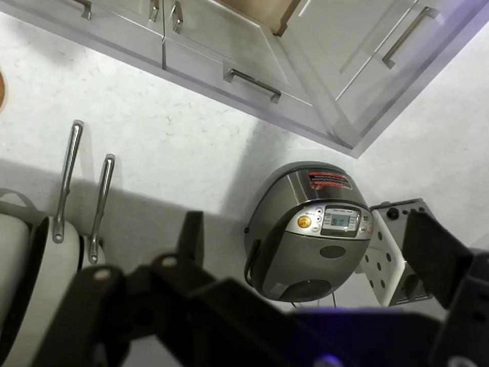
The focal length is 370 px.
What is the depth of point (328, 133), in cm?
96.0
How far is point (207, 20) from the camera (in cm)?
114.2
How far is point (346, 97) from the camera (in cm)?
100.4
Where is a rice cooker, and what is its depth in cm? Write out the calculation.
Location: (296, 260)
Edge pixels: (277, 301), (338, 167)
Apparent size = √((338 - 277)² + (301 - 167)²) = 147 px
Actual size ≈ 33.4 cm
Depth = focal length · actual size / apparent size = 370 · 33.4 / 147 = 84.1 cm
